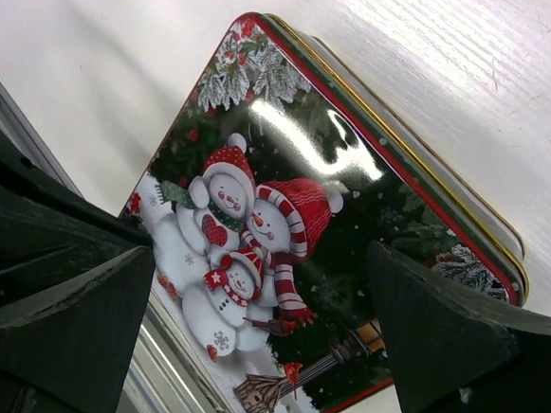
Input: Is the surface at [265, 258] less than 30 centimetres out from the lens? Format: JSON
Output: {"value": true}
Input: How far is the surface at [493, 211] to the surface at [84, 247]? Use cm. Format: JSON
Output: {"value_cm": 21.0}
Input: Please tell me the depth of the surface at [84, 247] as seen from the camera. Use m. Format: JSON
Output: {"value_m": 0.202}
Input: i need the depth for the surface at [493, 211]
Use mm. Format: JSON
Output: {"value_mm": 177}
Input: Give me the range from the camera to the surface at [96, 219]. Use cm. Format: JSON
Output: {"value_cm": 21.6}
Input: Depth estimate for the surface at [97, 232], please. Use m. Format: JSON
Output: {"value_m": 0.208}
